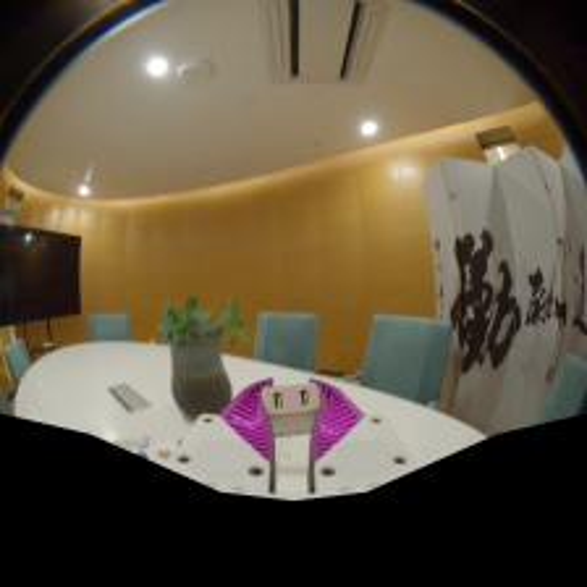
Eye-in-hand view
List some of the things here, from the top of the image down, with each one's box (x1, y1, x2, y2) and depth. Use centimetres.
green potted plant: [157, 296, 249, 419]; 57.6 cm
teal chair: [254, 312, 317, 372]; 155.7 cm
teal chair: [89, 314, 131, 341]; 150.9 cm
teal chair: [359, 314, 453, 406]; 101.2 cm
gray vase: [170, 338, 231, 419]; 57.8 cm

